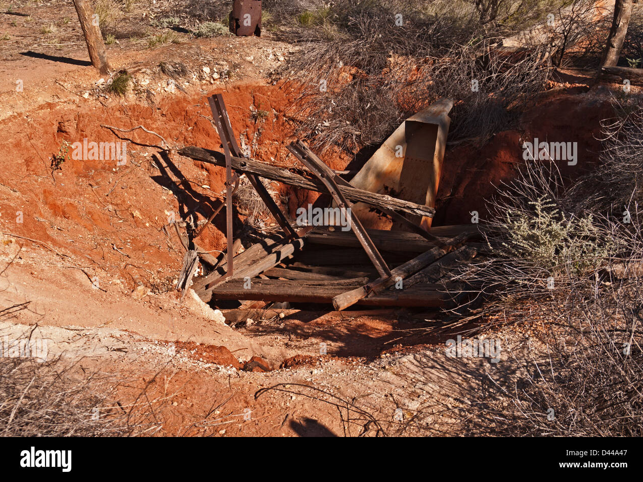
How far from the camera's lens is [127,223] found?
275 inches

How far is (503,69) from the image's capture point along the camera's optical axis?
8945mm

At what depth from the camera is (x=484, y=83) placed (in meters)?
8.99

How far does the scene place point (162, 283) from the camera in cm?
617

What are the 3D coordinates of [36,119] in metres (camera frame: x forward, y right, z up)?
(7.02, -4.09, 1.75)

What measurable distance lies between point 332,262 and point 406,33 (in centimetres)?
556

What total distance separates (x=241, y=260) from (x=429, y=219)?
9.21ft

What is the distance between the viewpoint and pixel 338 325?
5835 millimetres

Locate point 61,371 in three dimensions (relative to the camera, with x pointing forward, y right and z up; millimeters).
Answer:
(3685, -1956, -986)

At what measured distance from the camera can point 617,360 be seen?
3235 millimetres

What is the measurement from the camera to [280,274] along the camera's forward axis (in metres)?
6.91

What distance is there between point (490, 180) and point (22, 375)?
6.66 m

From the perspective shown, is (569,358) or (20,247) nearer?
(569,358)

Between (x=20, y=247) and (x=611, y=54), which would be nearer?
(x=20, y=247)

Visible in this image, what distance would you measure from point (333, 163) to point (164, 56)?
3620mm

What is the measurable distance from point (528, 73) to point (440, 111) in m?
1.78

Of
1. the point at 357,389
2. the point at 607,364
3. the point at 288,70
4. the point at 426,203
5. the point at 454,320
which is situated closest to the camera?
the point at 607,364

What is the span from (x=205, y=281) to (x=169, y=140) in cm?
293

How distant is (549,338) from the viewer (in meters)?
4.30

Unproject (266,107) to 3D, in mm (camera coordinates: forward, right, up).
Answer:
(8997, -1005, 2448)

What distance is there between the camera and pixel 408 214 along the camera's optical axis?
775cm

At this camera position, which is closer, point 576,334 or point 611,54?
point 576,334

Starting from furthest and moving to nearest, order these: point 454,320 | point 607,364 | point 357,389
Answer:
point 454,320 → point 357,389 → point 607,364
